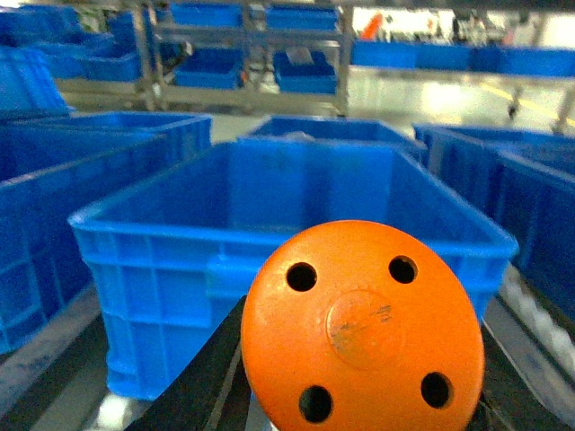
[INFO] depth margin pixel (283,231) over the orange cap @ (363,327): 60.9 cm
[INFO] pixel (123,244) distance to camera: 25.1 cm
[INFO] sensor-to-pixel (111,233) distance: 24.7 cm
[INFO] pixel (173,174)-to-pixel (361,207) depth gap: 23.8 cm
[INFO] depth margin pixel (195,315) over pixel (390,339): 21.1 cm
